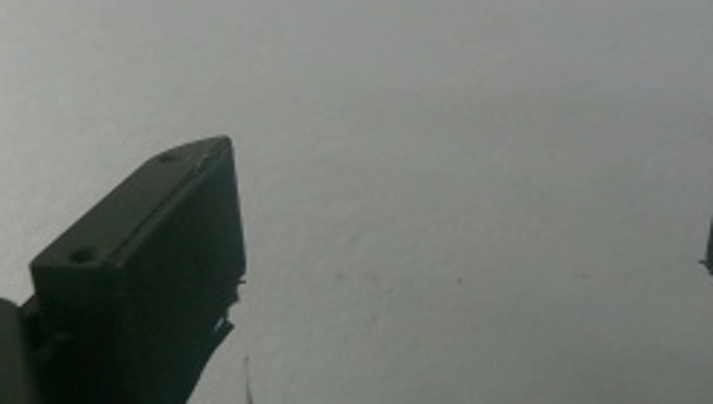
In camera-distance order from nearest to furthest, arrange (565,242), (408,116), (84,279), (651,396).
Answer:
(84,279), (651,396), (565,242), (408,116)

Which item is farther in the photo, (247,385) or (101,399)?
(247,385)

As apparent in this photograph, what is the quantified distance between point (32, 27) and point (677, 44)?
0.21m

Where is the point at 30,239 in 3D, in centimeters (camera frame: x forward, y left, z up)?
(17.1, 8.3, -0.9)

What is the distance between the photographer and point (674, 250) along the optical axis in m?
0.14

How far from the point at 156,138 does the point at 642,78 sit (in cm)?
13.8

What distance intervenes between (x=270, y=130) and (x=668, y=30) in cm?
12.0

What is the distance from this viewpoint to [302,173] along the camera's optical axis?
16.8 cm

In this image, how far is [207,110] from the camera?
0.609 feet

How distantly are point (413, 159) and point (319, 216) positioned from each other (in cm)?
2.9

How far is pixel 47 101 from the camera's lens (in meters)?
0.20

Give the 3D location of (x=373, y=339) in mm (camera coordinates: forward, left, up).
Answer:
(140, -4, -30)

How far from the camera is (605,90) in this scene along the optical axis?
6.50 inches

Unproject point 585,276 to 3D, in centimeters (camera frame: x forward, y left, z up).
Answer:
(13.8, -5.3, -1.7)

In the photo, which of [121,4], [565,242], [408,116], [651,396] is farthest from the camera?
[121,4]

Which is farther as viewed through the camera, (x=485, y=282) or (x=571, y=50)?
(x=571, y=50)

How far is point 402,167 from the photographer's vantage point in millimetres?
163

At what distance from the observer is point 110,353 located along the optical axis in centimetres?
7.5

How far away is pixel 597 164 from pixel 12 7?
20.2 cm

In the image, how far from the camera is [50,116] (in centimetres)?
19.5

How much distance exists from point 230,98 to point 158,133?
2.2 cm

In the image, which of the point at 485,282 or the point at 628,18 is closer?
the point at 485,282

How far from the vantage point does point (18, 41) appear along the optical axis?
216 millimetres
